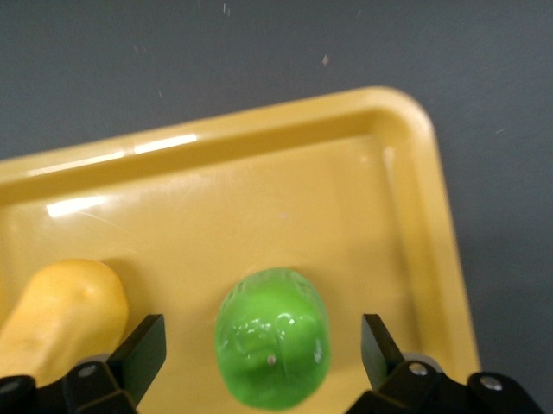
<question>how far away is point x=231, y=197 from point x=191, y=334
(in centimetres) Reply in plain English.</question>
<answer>Around 10.0 cm, point to point.</answer>
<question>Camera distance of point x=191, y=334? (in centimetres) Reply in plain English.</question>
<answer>Somewhere near 23.2 cm.</answer>
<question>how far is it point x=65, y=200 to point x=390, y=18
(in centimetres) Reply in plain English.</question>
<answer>Approximately 26.4 cm.</answer>
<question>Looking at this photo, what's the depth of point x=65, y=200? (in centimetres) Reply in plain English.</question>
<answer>23.4 cm or so.</answer>
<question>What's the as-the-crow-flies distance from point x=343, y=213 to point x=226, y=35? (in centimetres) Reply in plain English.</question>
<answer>approx 15.1 cm</answer>
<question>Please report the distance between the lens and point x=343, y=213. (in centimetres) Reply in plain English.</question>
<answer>About 23.2 cm from the camera.</answer>
